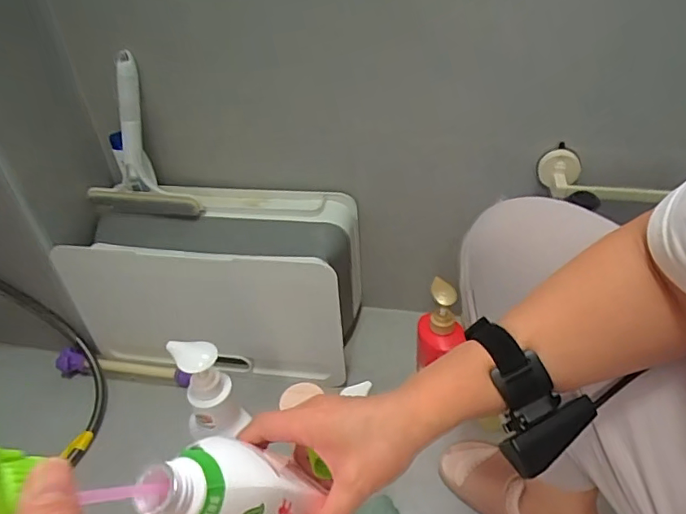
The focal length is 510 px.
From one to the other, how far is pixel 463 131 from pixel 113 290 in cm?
64.7

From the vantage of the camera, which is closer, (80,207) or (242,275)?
(242,275)

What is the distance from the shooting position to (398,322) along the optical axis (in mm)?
1010

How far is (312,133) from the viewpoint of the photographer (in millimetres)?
761

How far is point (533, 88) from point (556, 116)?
0.08 metres

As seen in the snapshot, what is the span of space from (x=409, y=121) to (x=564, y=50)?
214mm

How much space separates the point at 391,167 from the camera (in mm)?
820

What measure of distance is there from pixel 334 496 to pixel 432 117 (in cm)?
53.0

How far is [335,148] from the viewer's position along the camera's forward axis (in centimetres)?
77.7

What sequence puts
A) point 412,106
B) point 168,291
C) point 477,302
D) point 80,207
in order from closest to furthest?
point 477,302, point 412,106, point 168,291, point 80,207

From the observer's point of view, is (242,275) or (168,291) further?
(168,291)

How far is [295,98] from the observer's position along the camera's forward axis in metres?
0.70

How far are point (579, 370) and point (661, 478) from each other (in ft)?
0.38

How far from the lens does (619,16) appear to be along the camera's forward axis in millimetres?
643

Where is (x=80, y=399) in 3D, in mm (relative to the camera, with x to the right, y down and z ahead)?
(-502, 274, 969)

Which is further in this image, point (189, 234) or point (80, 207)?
point (80, 207)

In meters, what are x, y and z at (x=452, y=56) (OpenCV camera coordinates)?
(0.125, -0.230, 0.578)

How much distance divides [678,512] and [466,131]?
527 millimetres

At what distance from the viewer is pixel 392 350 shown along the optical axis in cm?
95.8

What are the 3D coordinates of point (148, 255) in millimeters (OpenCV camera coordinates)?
(-308, -2, 800)

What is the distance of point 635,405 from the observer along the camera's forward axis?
38.2cm

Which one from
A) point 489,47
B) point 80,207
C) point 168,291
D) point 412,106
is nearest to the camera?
point 489,47

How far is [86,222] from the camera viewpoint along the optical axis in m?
1.02
